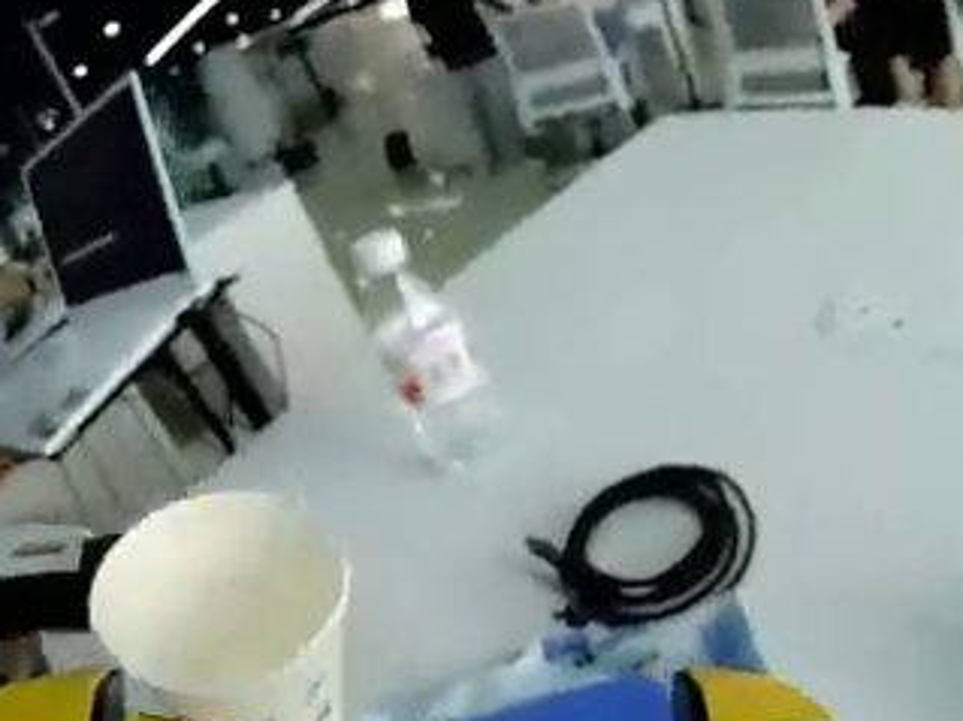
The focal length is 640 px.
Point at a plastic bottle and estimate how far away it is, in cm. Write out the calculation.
Pixel: (436, 375)
Endpoints: (386, 364), (463, 329)
Span in pixels = √((463 - 386)² + (364 - 329)²) = 85 px
True span ≈ 5.4 cm
Distance from the camera = focal length · true span / span in pixels = 640 · 5.4 / 85 = 40.7 cm
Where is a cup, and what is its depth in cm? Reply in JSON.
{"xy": [221, 595], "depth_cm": 18.0}
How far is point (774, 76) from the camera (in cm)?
178.4
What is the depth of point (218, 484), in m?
0.591
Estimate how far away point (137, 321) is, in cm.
62.9
